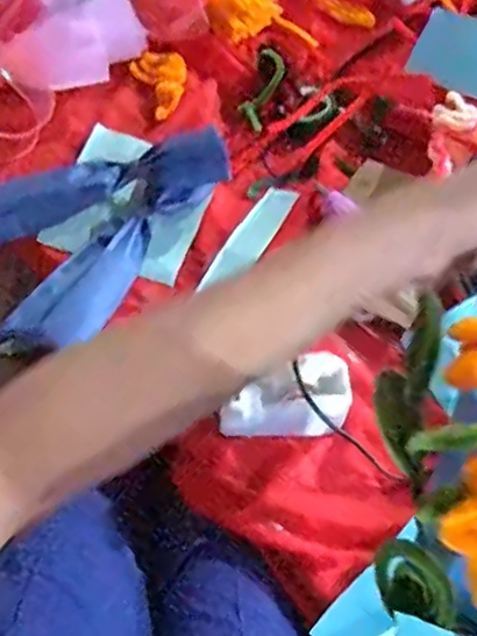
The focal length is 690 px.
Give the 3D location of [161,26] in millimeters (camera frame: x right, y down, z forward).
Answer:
(-77, -294, 708)

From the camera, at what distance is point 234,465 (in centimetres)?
53.7

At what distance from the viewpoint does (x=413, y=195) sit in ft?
0.981

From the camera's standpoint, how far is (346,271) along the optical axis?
31.0 centimetres

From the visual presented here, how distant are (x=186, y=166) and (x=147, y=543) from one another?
0.332 metres

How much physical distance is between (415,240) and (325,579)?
0.297 meters

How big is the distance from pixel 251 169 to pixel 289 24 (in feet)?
0.608

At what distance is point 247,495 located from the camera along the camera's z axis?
0.527 m

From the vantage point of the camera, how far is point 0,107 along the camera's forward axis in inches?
26.78

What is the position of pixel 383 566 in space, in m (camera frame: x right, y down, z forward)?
(0.066, 0.113, 0.308)

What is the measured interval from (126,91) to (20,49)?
0.106 metres

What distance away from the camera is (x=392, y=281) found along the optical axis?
12.42 inches

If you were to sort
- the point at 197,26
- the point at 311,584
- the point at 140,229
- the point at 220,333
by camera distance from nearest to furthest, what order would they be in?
the point at 220,333 → the point at 311,584 → the point at 140,229 → the point at 197,26

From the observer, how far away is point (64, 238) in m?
0.652

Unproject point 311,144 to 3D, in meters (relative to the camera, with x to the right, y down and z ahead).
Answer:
(0.072, -0.170, 0.677)

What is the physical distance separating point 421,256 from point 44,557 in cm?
37.2

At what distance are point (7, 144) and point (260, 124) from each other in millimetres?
240

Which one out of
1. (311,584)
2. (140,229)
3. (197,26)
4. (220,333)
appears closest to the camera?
(220,333)

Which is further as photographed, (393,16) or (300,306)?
(393,16)

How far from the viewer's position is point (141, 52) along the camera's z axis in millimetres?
714

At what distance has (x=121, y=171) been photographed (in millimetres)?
636

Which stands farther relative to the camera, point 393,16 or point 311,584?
point 393,16

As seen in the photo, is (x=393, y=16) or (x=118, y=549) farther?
(x=393, y=16)
